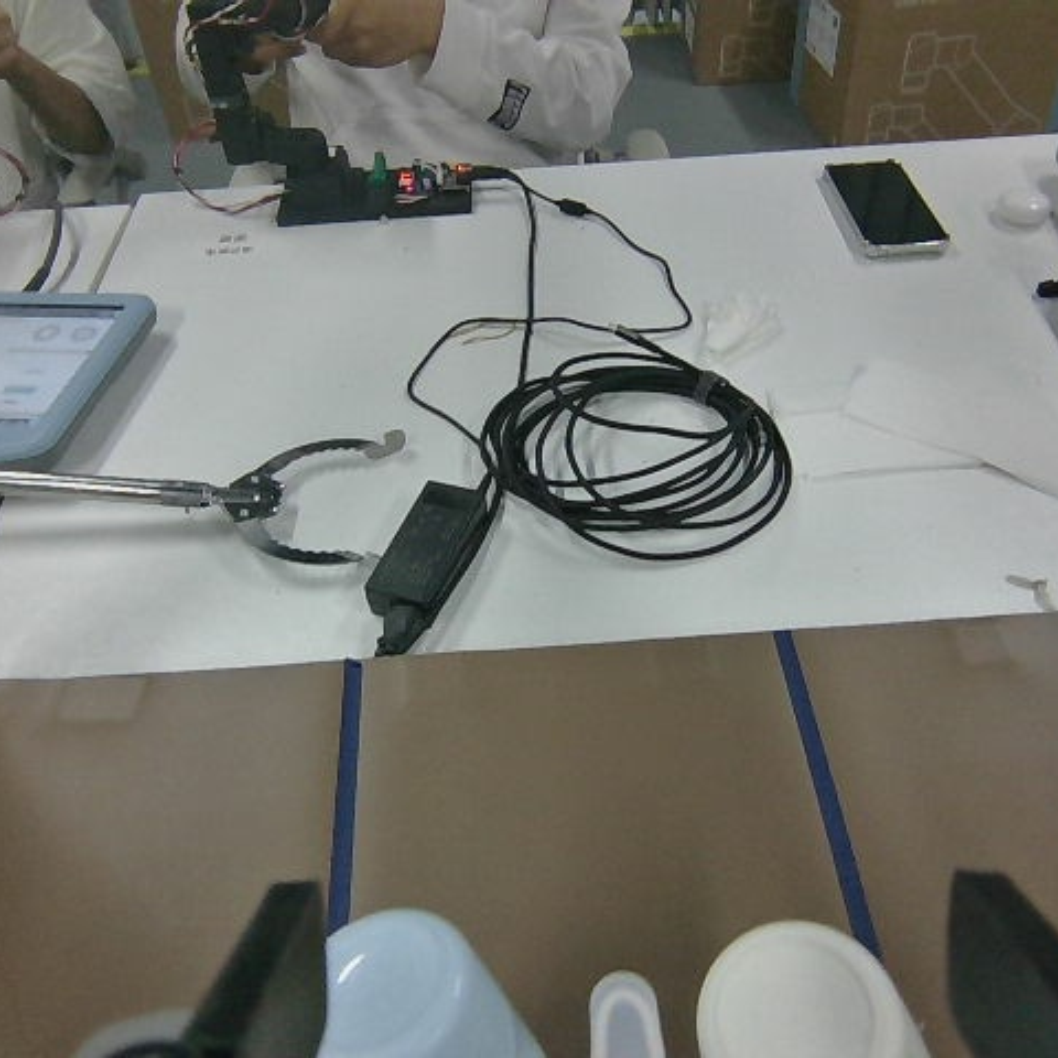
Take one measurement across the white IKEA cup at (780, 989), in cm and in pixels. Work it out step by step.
Physical span ~ 5.4 cm
Edge pixels: (702, 989), (893, 989)
Apparent span = 893 - 702 = 191 px
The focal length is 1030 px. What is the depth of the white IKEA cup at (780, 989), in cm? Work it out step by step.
Distance from the camera = focal length * physical span / apparent span = 1030 * 5.4 / 191 = 29.1 cm
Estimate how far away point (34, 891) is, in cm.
48.4
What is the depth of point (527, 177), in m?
1.07
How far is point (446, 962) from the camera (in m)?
0.30
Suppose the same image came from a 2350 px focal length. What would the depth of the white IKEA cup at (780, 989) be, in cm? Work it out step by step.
Distance from the camera = focal length * physical span / apparent span = 2350 * 5.4 / 191 = 66.4 cm
